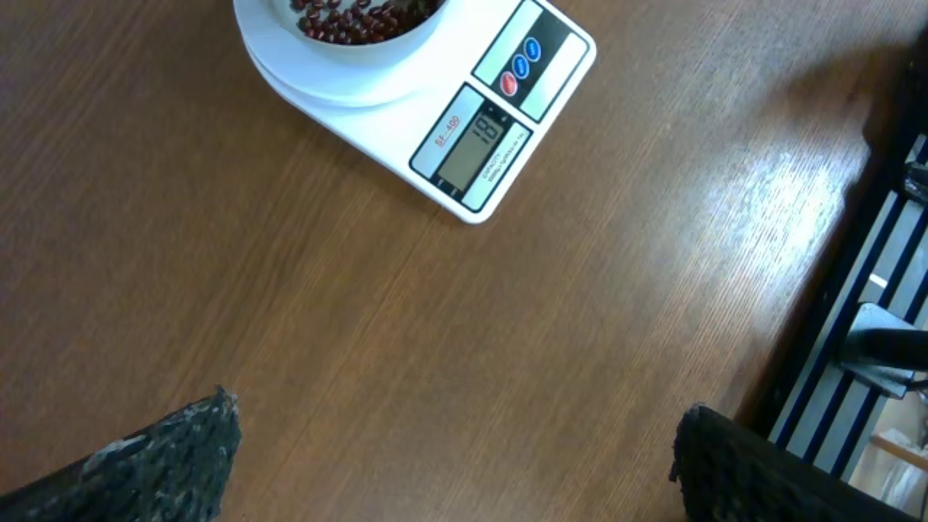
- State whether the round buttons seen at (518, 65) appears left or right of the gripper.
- Going by the photo, right.
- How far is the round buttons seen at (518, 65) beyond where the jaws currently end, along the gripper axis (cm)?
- Around 26.6 cm forward.
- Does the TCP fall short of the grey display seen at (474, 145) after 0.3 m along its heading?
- no
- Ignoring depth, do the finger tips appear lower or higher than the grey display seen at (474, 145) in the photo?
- In the photo, the finger tips appear lower than the grey display seen at (474, 145).
